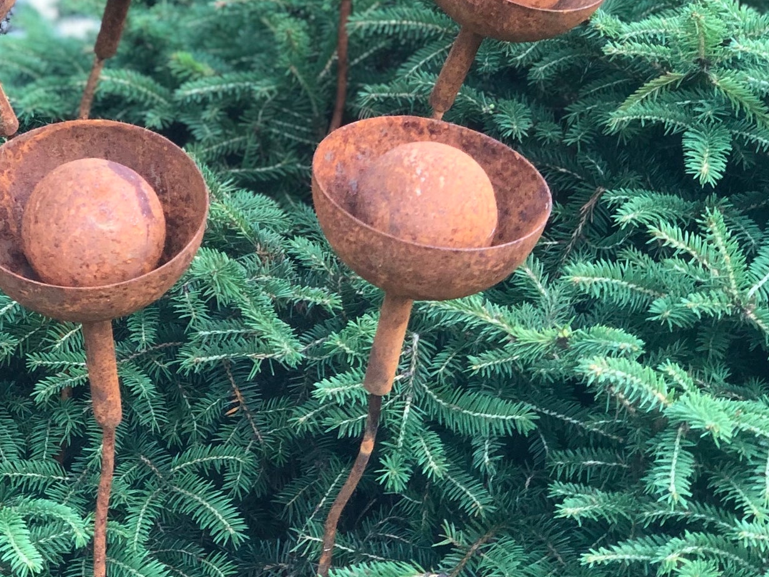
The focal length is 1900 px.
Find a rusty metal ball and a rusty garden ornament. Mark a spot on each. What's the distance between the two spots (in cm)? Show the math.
Rusty metal ball: pixel (428, 197), depth ~ 75.1 cm
Rusty garden ornament: pixel (84, 306), depth ~ 75.9 cm
Gap in the image plane ~ 14.4 cm
Depth gap = 75.9 - 75.1 = 0.8 cm
Straight-line distance = sqrt(gap in the image plane**2 + depth gap**2) = sqrt(14.4**2 + 0.8**2) = 14.4 cm
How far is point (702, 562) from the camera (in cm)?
84.5
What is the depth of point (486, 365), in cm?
91.8
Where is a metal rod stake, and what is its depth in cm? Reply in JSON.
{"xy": [368, 442], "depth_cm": 85.7}
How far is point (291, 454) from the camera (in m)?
0.988
